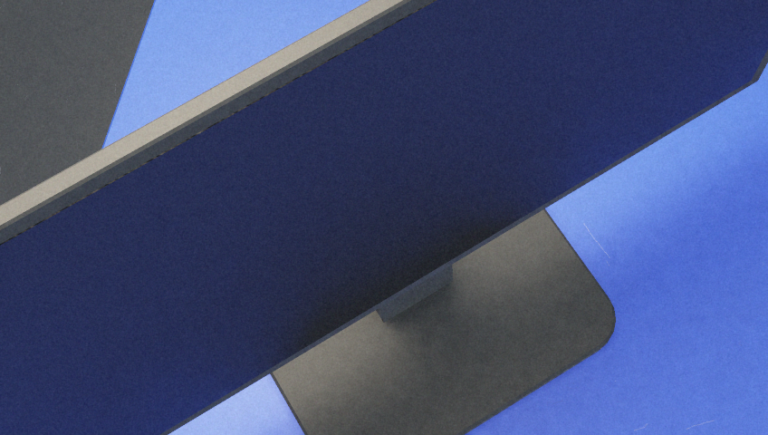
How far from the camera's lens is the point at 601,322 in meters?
0.717

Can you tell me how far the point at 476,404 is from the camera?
704mm

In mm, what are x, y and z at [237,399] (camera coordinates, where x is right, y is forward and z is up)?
(-98, 726, -122)

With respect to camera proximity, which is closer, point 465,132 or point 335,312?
point 465,132

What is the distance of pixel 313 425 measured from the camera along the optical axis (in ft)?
2.316

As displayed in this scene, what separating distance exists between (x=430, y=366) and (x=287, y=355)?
0.119 metres

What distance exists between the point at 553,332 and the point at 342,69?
1.242 feet

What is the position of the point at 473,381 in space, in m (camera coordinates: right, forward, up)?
(0.059, 0.709, -0.107)

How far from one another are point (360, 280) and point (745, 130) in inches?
13.31

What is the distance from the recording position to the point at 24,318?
412mm

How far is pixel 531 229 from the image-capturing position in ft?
2.440

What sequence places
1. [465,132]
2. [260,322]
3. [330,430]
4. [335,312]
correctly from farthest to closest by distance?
[330,430], [335,312], [260,322], [465,132]

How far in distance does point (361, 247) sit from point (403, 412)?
0.193m

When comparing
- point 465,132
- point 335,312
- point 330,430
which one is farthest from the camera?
point 330,430

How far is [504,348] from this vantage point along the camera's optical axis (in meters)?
0.716

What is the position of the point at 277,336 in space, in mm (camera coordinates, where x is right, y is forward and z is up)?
(-59, 596, -66)

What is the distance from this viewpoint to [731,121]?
773 mm

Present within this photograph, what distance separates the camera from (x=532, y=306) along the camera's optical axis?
724 millimetres

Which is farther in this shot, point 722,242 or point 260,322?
point 722,242

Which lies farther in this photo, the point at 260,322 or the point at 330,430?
the point at 330,430

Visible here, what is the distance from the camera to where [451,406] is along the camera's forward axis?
70.4 centimetres

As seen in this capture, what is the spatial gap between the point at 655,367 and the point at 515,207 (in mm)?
166

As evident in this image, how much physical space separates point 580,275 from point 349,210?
278 millimetres
